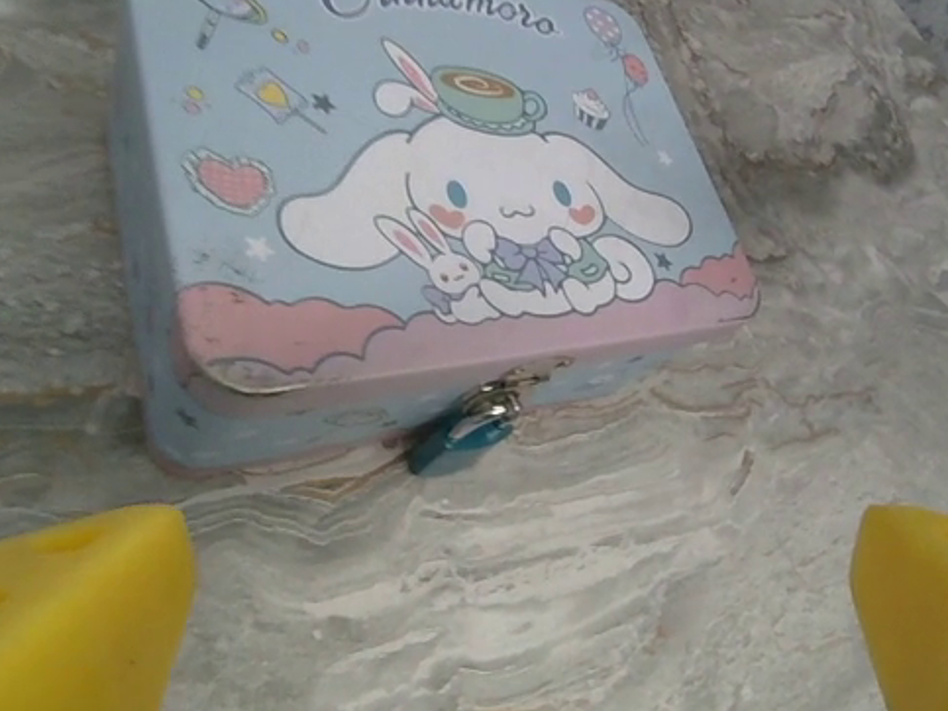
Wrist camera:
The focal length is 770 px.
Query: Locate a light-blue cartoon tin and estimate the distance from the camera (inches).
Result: column 422, row 160, 7.8 inches
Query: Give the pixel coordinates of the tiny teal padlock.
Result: column 464, row 431
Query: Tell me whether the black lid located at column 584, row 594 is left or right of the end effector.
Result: I can't find the black lid in this picture.
